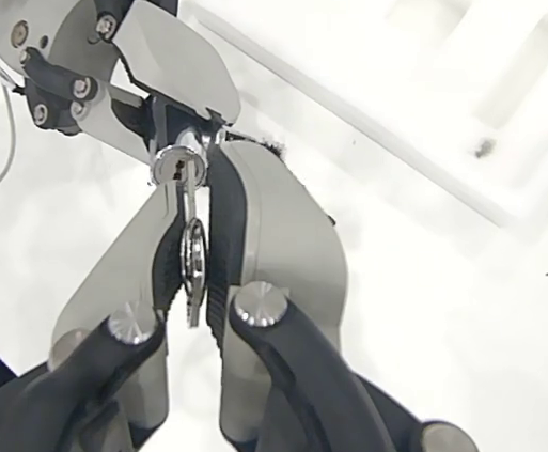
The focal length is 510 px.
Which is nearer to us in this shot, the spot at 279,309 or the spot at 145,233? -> the spot at 279,309
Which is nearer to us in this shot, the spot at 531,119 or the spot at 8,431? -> the spot at 8,431
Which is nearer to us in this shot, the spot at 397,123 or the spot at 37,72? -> the spot at 37,72
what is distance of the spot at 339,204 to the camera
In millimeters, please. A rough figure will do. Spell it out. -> four hundred twenty-seven millimetres
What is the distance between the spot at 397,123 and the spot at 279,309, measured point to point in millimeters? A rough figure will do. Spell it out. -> three hundred thirty millimetres
